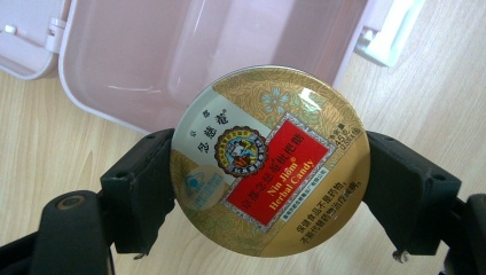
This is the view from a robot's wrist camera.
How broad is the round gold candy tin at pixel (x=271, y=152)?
0.07m
